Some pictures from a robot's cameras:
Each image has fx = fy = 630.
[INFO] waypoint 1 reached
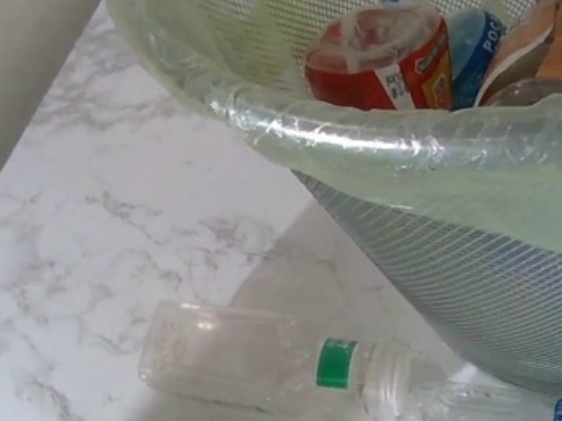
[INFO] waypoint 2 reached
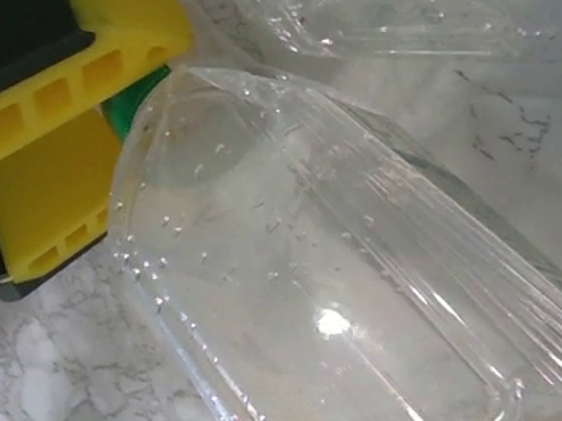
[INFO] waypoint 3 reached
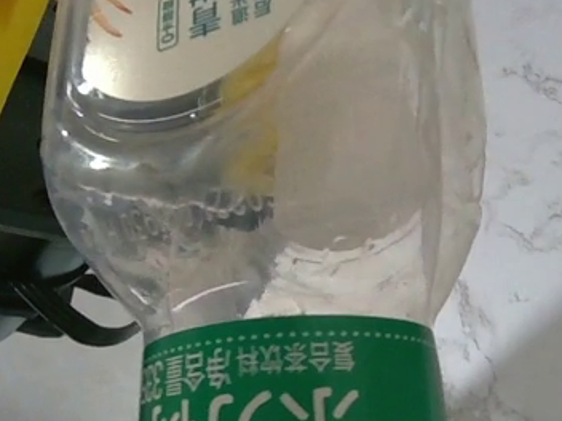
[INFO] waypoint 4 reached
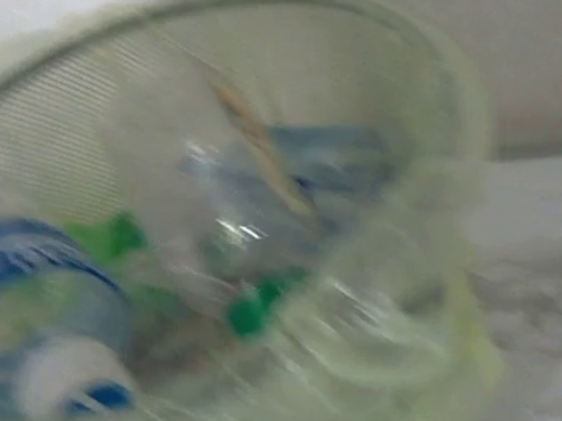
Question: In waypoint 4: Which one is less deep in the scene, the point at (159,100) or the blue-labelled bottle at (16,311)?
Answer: the blue-labelled bottle at (16,311)

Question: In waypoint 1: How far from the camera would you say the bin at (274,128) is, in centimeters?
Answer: 13.4 centimetres

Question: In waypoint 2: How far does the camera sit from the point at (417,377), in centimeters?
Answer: 14.4 centimetres

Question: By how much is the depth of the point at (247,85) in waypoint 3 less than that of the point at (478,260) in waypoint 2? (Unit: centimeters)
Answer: 7.2 centimetres

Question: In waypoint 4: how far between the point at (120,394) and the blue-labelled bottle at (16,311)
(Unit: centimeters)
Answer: 4.7 centimetres

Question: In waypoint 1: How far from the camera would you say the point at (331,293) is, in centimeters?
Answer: 43.2 centimetres

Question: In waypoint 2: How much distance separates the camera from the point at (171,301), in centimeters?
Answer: 18.8 centimetres

